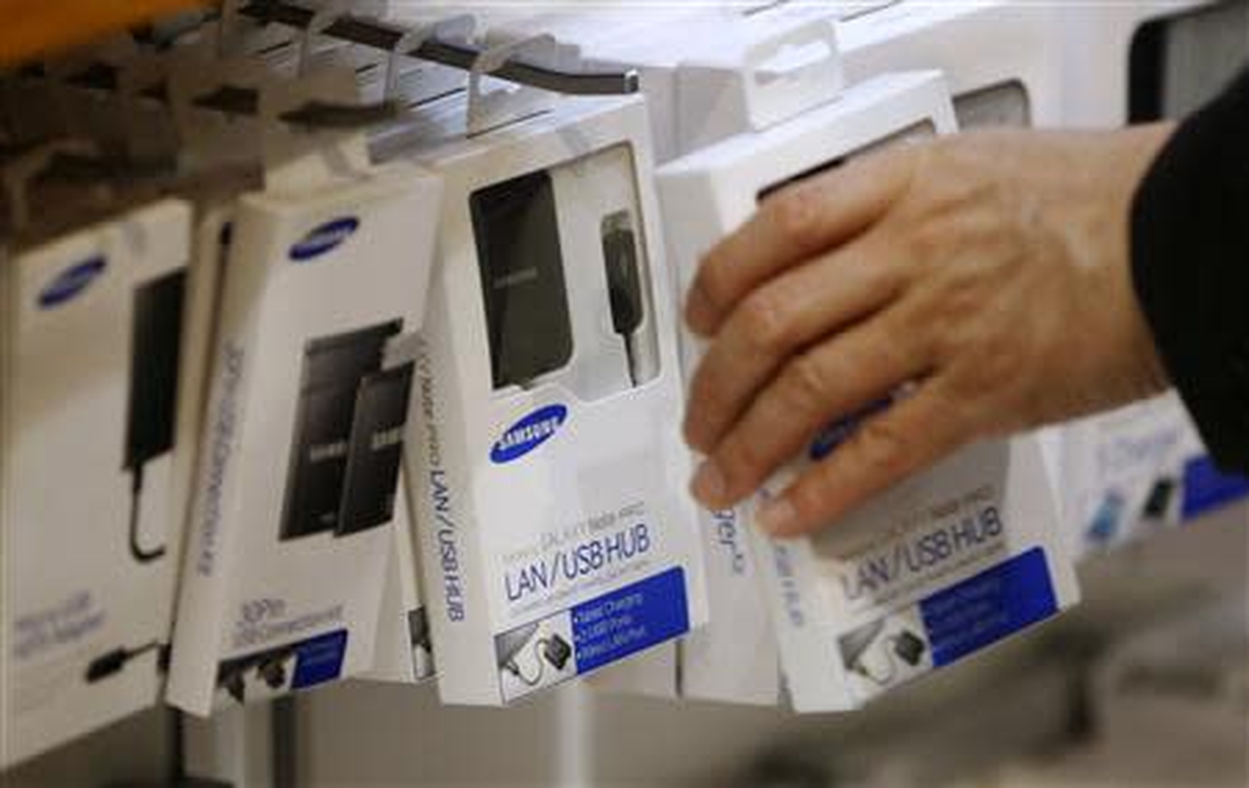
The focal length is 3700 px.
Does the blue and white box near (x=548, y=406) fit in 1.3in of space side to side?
No.
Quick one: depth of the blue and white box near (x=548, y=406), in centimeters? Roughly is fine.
Roughly 109cm.
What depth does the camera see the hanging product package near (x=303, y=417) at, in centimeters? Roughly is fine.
Roughly 101cm.
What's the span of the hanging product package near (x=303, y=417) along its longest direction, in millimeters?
Roughly 171mm.
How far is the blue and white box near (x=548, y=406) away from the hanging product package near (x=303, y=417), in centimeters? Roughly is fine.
Roughly 10cm.
